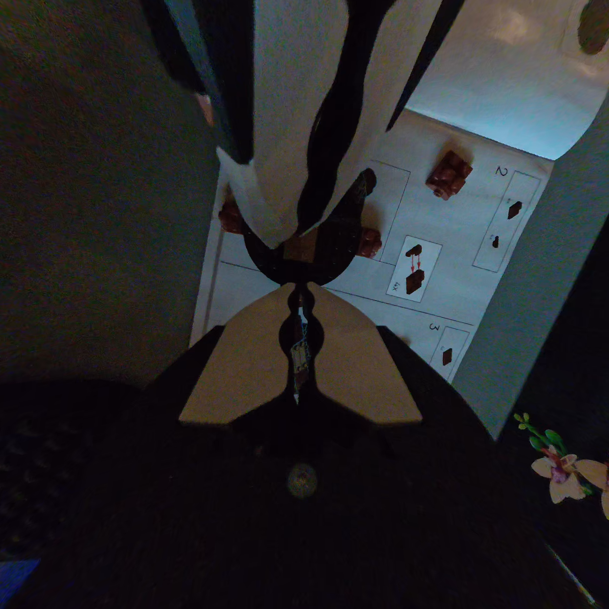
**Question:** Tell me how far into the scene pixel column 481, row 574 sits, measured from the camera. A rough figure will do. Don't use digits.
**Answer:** four centimetres

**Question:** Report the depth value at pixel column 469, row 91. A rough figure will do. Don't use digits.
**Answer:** thirteen centimetres

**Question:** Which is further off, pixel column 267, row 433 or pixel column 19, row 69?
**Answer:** pixel column 19, row 69

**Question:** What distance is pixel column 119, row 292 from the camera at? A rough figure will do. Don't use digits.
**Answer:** fifteen centimetres

